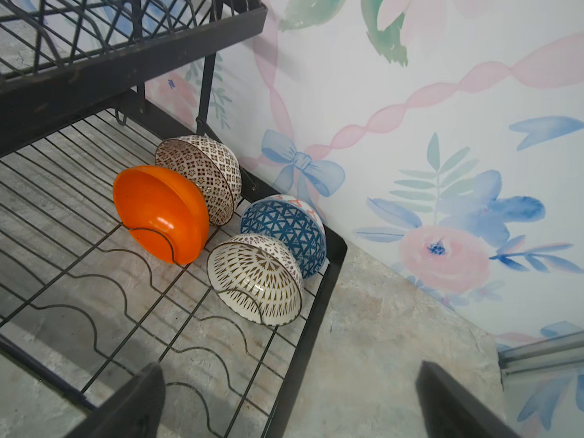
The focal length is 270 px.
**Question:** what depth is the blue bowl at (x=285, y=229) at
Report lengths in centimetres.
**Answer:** Approx. 30.3 cm

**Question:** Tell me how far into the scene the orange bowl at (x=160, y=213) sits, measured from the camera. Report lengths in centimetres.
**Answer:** Approx. 31.5 cm

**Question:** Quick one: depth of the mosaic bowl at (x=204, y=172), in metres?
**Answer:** Approx. 0.301 m

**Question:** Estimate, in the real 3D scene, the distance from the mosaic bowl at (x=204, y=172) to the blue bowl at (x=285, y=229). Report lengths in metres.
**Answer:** Approx. 0.109 m

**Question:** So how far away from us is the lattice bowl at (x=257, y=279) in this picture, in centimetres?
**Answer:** Approx. 33.7 cm

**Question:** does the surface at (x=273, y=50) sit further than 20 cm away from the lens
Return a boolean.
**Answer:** True

